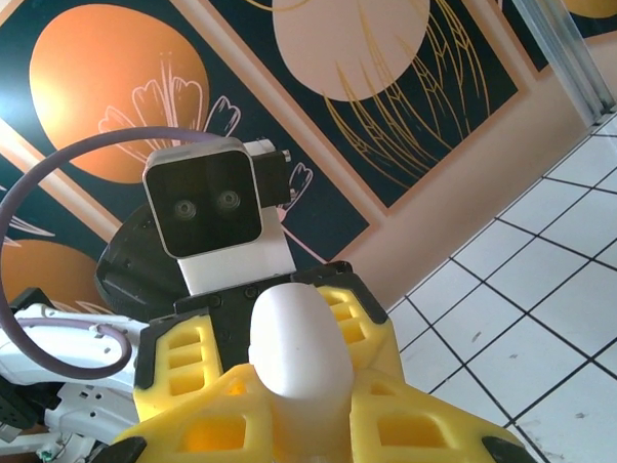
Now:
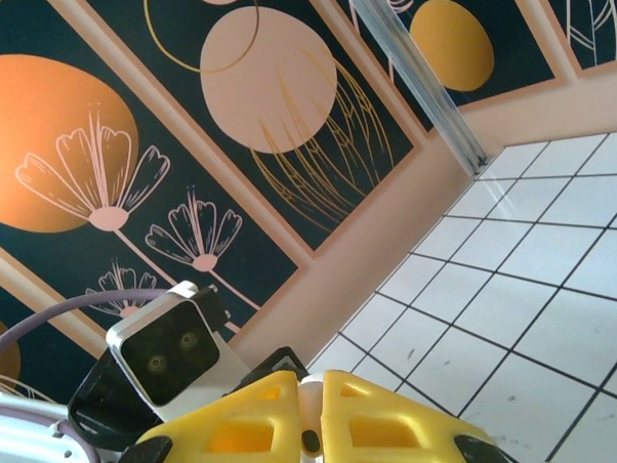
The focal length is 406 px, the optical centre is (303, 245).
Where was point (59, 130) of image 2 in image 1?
[135, 82]
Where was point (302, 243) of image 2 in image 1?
[375, 199]
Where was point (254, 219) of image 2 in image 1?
[325, 173]
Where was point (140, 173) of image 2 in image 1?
[211, 125]
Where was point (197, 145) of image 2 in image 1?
[268, 94]
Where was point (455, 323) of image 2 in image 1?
[532, 312]
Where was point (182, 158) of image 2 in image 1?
[253, 108]
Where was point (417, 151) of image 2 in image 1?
[522, 95]
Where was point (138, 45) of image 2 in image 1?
out of view
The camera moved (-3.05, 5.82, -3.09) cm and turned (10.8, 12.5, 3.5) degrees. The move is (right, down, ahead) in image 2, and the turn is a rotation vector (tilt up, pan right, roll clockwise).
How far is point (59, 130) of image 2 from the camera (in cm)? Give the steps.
Match in image 1: (135, 82)
Lens distortion: small
Without the rotation = (135, 82) rotated by (-10.8, -12.5, -3.5) degrees = (24, 165)
Shift in x = 24 - 59 = -35 px
Pixels from centre = 24 - 303 = -279 px
Depth = (focal length * move right - pixels from centre * move ahead) / shift = (406 * (-3.05) - (-279) * (-3.09)) / (-35) = (-1238.3 - 862.11) / (-35) = -2100.41 / (-35) = 60.0 cm
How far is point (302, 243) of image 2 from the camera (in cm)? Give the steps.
Match in image 1: (375, 199)
Lens distortion: small
Without the rotation = (375, 199) rotated by (-10.8, -12.5, -3.5) degrees = (285, 275)
Shift in y = 275 - 243 = 32 px
Pixels from centre = 275 - 245 = 30 px
Depth = (focal length * move down - pixels from centre * move ahead) / shift = (406 * 5.82 - 30 * (-3.09)) / 32 = (2362.92 - (-92.7)) / 32 = 2455.62 / 32 = 76.7 cm
